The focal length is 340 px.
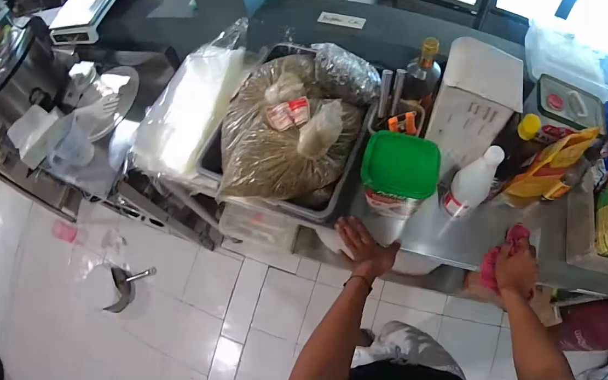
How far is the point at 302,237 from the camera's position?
1511mm

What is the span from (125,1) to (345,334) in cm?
125.3

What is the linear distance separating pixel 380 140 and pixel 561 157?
0.335 metres

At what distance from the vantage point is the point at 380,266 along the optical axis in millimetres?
604

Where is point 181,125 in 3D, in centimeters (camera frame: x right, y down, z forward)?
(-30.0, -15.1, 76.7)

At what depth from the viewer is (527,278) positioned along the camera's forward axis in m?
0.563

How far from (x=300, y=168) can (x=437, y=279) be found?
3.227 feet

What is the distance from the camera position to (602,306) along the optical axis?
85.0 cm

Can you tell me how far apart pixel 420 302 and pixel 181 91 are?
1270 mm

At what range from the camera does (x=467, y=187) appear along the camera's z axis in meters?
0.563

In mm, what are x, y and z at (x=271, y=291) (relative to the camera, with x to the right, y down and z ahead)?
(-164, 473, 1533)

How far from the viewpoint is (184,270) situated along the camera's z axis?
164.3cm

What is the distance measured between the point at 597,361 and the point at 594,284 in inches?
44.53

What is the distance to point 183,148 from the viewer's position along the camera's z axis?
747mm

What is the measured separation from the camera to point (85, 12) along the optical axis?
0.910m

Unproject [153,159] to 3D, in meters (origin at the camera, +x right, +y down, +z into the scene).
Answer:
(-0.373, -0.073, 0.770)

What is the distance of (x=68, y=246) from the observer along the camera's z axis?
1864mm
